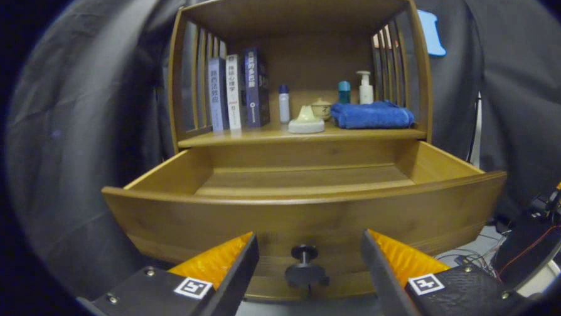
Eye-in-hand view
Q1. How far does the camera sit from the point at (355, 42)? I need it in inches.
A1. Its depth is about 23.4 inches.

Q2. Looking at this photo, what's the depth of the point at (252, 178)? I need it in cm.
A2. I'd estimate 48.0 centimetres.

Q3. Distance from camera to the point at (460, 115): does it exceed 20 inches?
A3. yes

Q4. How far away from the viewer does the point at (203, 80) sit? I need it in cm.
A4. Somewhere near 50.7 centimetres.

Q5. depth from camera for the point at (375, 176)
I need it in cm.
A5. The camera is 42.7 centimetres from the point at (375, 176).

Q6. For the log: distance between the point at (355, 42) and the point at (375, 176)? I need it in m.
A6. It comes to 0.557 metres.

